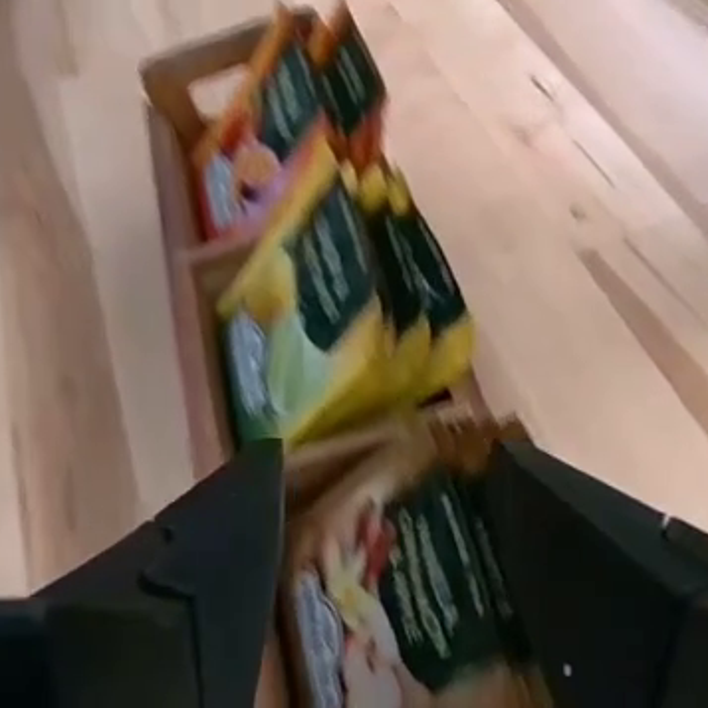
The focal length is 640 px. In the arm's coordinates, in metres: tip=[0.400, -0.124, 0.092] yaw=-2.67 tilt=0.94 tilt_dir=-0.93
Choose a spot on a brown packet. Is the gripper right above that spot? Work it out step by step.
Brown packet: pixel (393, 635)
Spot straight below the gripper: (426, 533)
Error right in the image ≈ -0.010 m
Error up in the image ≈ -0.020 m
Image right, in the arm's axes = (cos(yaw), sin(yaw)) = (cos(-2.67), sin(-2.67)) = (-0.891, -0.454)
Image up, in the arm's axes = (-sin(yaw), cos(yaw)) = (0.454, -0.891)
Move = error right × image right + error up × image up = -0.010 × (-0.891, -0.454) + (-0.020) × (0.454, -0.891) = (0.000, 0.022) m
Goal = tip + move = (0.400, -0.124) + (0.000, 0.022) = (0.400, -0.102) m
Distance to move = √(0.000² + 0.022²) = 0.022 m
Lined up (within 0.02 m)? 0.022 ≥ 0.02, so no
